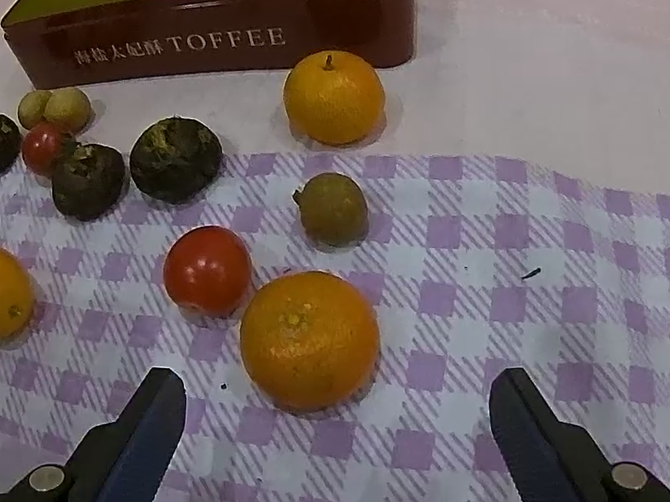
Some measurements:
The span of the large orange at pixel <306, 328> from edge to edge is 4.0 cm.
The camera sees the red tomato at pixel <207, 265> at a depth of 15.8 cm.
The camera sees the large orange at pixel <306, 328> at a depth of 13.7 cm.
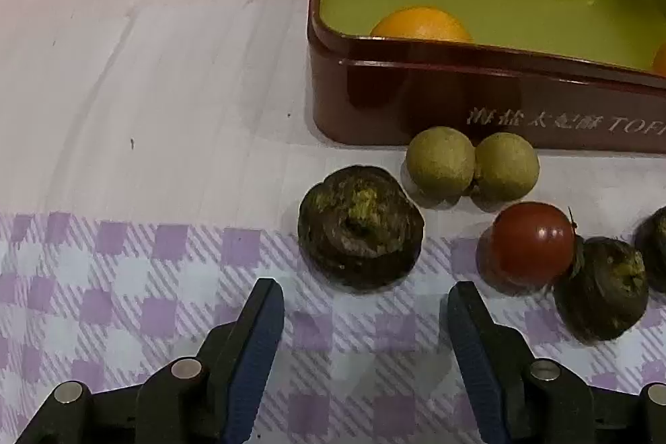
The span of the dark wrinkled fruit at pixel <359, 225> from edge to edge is 3.5 cm.
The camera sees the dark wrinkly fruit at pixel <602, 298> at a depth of 11.2 cm.
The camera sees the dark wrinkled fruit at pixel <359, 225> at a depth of 11.5 cm.
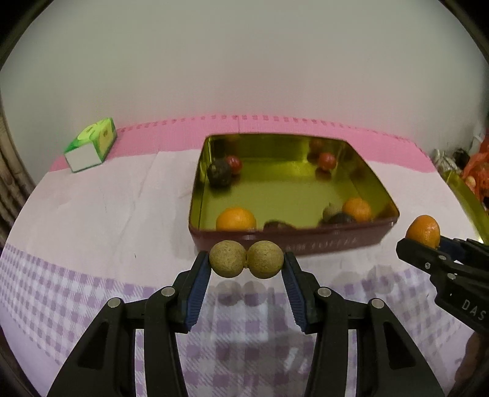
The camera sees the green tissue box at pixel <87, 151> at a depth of 27.8 cm.
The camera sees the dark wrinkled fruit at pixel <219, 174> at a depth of 24.5 cm.
